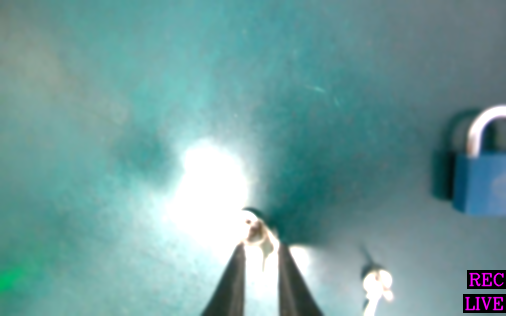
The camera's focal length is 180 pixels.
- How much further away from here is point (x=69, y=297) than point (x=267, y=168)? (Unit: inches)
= 1.4
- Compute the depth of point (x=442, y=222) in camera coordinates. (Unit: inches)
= 3.5
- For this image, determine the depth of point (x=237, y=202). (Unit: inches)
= 3.9
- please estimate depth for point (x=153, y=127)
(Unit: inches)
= 3.9
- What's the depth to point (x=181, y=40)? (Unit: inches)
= 3.5
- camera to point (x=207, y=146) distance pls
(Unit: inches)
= 3.8
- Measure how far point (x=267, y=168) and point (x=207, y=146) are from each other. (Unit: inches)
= 1.3
